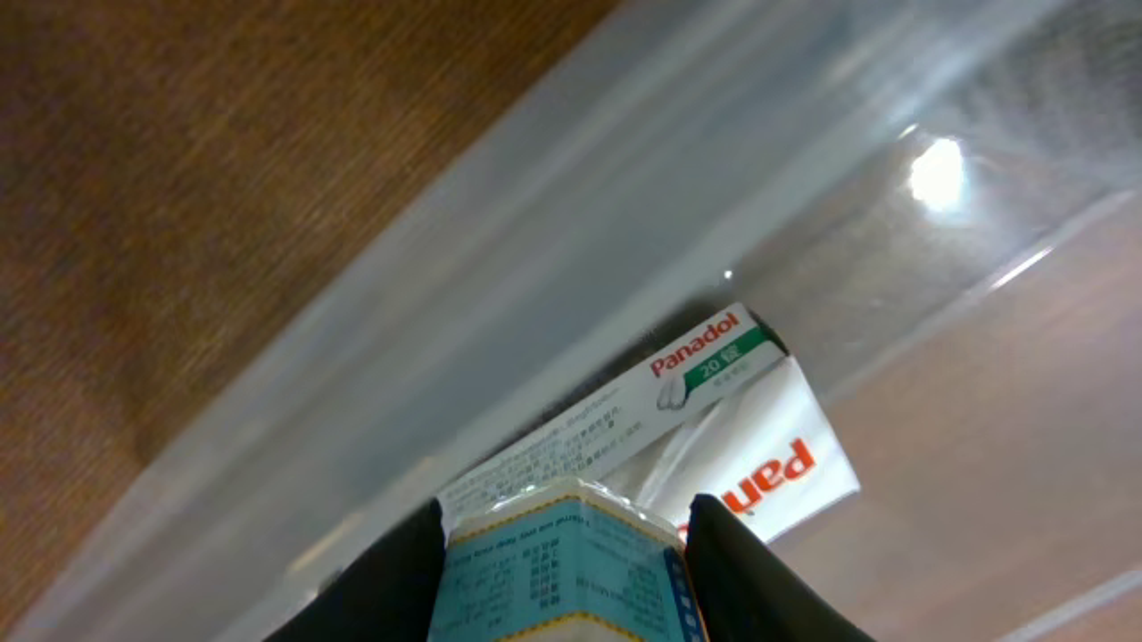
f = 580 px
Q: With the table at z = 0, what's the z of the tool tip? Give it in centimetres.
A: 5.6
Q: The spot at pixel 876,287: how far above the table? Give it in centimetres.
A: 0.0
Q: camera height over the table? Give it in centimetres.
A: 12.2
